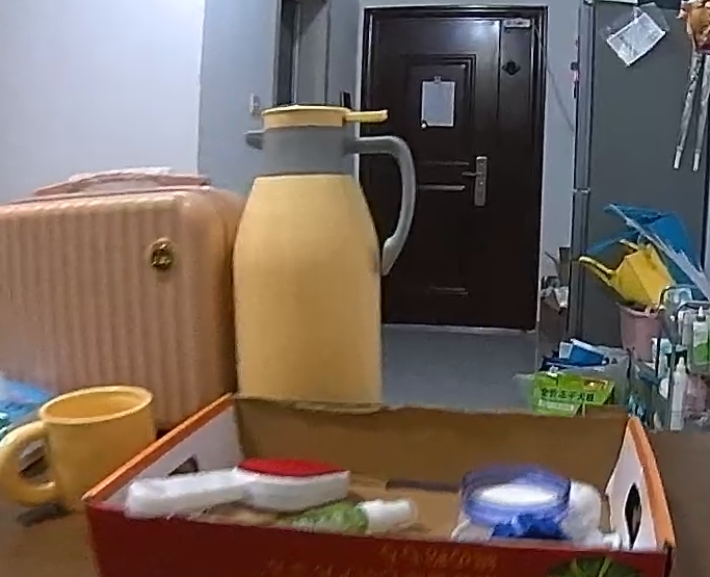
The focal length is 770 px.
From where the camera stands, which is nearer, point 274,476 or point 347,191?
point 274,476

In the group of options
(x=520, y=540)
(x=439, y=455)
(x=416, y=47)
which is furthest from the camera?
(x=416, y=47)

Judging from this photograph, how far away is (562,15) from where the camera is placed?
4555 mm

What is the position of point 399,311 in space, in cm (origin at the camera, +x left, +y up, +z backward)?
(-28.6, -14.7, -498.5)

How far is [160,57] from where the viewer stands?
2.976m

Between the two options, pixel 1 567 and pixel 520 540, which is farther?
pixel 1 567

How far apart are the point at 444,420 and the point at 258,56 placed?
321.7 cm

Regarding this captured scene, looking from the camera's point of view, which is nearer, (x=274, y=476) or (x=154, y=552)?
(x=154, y=552)

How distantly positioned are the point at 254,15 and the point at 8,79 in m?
1.143

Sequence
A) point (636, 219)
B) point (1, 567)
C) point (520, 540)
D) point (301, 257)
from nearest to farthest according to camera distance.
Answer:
1. point (520, 540)
2. point (1, 567)
3. point (301, 257)
4. point (636, 219)

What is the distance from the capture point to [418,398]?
3.590m

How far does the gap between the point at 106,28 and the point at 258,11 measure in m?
0.758

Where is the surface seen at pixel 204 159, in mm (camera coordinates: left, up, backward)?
(613, 526, -3063)

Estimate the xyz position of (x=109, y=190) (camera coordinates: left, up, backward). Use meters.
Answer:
(0.254, 0.106, -0.770)

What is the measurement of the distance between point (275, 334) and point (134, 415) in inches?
6.35

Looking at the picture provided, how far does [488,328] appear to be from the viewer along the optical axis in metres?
4.951

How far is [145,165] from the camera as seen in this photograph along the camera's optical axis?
304.3cm

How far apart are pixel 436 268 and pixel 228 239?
13.947ft

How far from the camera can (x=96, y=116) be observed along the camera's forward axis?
10.079ft

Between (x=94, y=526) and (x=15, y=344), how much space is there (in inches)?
15.93

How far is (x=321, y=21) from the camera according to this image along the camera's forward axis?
14.361ft

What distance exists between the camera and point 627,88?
299.3cm

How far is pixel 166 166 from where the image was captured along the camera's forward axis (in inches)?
118.85
